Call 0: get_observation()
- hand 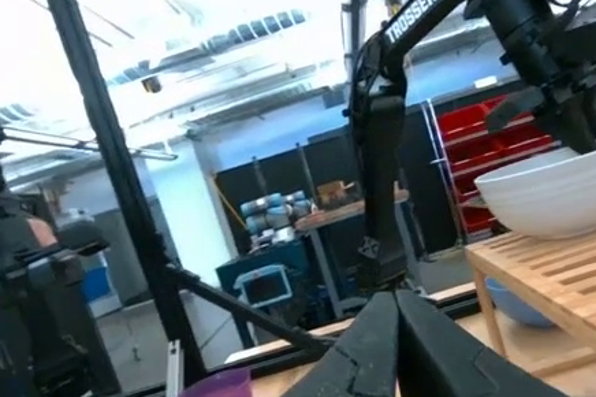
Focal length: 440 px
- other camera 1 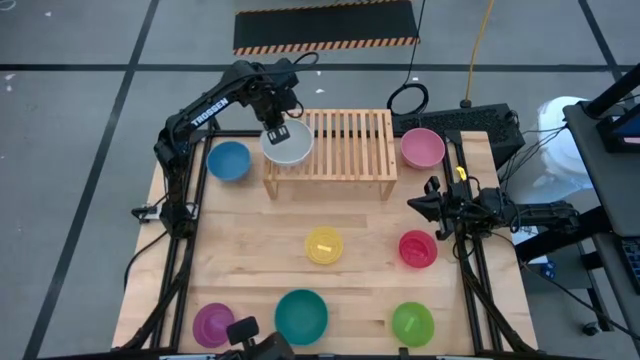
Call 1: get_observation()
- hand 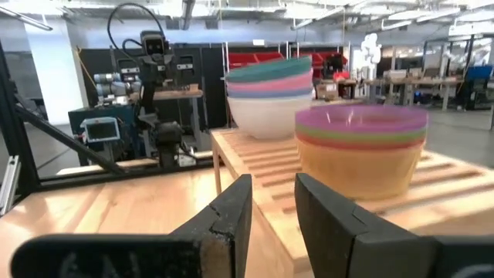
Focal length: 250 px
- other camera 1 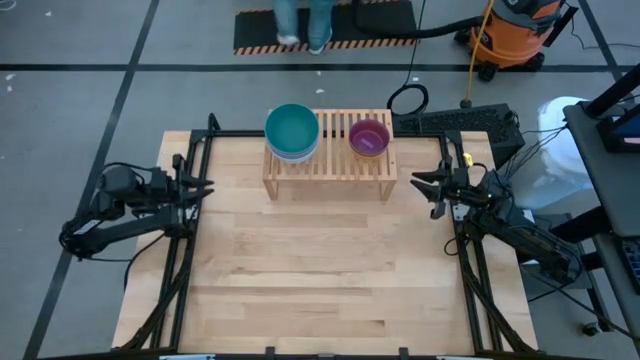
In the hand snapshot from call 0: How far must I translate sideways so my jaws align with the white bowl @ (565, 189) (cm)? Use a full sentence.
Measured sideways from the fingers, the position of the white bowl @ (565, 189) is 15.2 cm to the right.
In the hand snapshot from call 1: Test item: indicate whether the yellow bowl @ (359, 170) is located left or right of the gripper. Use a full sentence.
Relative to my fingers, the yellow bowl @ (359, 170) is on my right.
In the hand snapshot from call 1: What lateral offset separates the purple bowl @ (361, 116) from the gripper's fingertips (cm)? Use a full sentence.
The left/right gap between the gripper fingers and the purple bowl @ (361, 116) measures 11.3 cm to the right.
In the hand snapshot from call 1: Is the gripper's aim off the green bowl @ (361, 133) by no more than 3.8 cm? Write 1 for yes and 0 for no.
0
